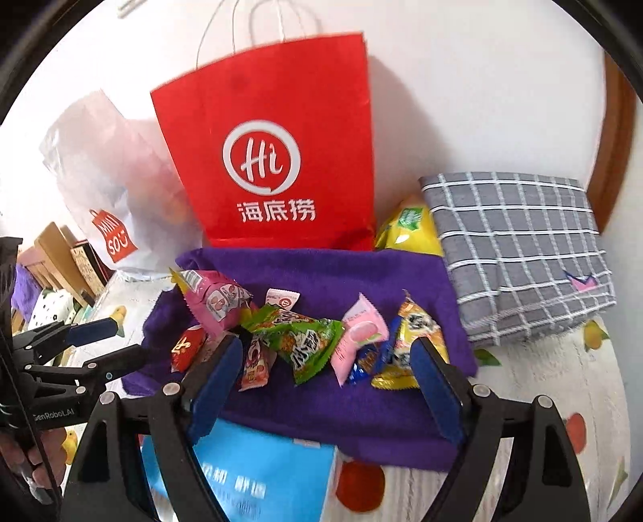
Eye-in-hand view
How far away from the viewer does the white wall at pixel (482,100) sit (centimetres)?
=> It's roughly 23 cm from the lens.
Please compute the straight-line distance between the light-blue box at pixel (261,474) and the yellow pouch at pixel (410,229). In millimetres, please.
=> Close to 290 mm.
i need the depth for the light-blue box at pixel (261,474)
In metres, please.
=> Looks like 0.12 m.
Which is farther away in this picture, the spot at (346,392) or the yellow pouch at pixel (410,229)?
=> The yellow pouch at pixel (410,229) lies farther out.
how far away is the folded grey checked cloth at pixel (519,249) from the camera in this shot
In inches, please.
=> Roughly 10 in from the viewpoint.
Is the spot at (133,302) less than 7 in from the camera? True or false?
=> False
